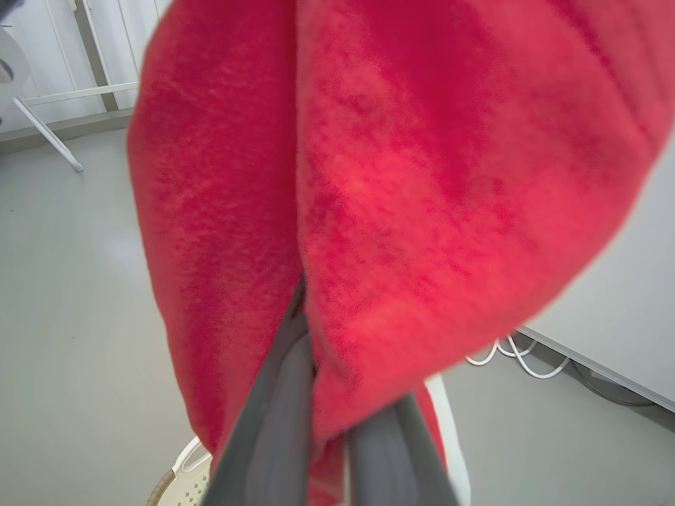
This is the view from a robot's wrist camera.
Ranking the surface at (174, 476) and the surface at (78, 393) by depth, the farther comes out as the surface at (78, 393).
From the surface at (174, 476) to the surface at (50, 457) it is 346 millimeters.
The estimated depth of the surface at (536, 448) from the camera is 579 millimeters.
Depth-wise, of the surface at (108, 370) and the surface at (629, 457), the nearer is the surface at (629, 457).
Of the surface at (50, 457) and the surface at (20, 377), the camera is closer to the surface at (50, 457).
